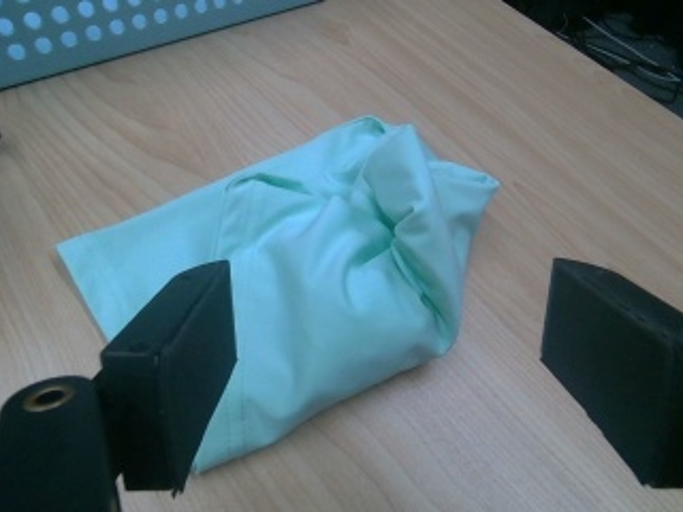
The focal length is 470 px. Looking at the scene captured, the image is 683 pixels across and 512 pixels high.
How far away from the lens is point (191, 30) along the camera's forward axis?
0.338 metres

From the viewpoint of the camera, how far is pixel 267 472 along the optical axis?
187 mm

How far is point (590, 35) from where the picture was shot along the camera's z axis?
177.5 centimetres

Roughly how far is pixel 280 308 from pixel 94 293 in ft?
0.295

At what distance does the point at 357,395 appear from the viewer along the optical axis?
0.209 meters

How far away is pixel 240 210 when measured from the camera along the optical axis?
0.227 meters

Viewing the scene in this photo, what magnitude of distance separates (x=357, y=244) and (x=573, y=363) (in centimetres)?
13.2

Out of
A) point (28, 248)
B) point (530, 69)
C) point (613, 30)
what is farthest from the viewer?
point (613, 30)

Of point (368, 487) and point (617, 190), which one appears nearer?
point (368, 487)

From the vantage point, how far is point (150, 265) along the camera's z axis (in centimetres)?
23.0

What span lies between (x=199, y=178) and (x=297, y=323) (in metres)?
0.123

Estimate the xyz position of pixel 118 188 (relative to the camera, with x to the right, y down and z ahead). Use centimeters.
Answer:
(-12.3, -3.7, 25.7)

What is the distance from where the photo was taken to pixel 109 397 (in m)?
0.065

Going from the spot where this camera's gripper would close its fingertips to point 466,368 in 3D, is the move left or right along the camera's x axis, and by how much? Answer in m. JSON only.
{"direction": "right", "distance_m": 0.051}

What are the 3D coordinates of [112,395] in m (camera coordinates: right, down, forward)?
(-0.032, 0.019, 0.065)

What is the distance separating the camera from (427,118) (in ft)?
1.070

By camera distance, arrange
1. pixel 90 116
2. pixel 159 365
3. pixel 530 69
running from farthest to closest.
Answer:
pixel 530 69 → pixel 90 116 → pixel 159 365

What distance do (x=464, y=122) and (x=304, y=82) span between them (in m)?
0.118

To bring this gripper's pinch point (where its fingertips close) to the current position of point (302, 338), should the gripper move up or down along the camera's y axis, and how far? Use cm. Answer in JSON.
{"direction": "down", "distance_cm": 2.7}

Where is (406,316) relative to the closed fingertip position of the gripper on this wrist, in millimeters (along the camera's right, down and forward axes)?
(18, 19, 83)

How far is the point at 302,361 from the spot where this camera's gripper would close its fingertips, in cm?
8.5

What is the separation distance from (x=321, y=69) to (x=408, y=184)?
0.612ft

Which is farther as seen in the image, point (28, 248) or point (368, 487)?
point (28, 248)

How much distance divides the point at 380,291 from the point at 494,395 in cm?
7.7

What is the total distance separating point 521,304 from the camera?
249 millimetres

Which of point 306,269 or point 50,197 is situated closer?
point 306,269

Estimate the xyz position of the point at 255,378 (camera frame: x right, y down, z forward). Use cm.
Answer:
(-3.4, 4.9, 18.5)
